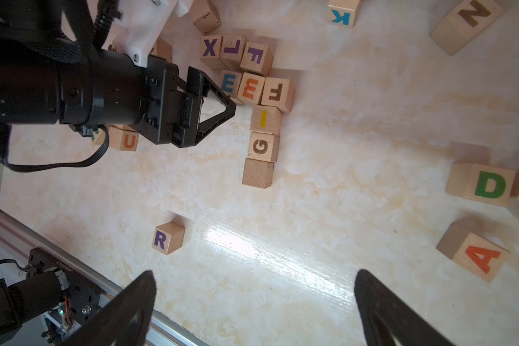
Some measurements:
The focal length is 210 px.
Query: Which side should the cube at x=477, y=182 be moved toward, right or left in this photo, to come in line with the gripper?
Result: Left
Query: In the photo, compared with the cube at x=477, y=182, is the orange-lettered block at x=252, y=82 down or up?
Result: Up
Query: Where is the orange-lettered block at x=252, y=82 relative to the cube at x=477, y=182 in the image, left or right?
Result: Left
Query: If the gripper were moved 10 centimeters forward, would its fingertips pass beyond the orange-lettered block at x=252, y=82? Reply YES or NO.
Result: NO
